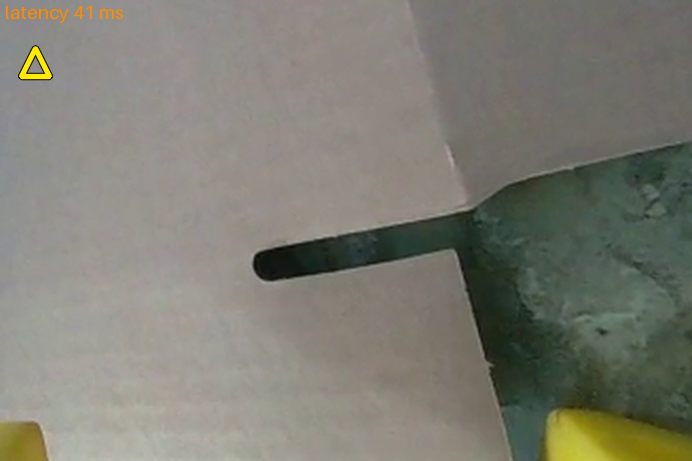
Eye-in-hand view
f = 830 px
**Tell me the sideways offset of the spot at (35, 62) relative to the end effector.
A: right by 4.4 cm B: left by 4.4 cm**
B

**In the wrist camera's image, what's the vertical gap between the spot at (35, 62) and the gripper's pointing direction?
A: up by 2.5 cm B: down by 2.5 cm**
A

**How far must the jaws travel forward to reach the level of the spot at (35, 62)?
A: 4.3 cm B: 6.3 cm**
B

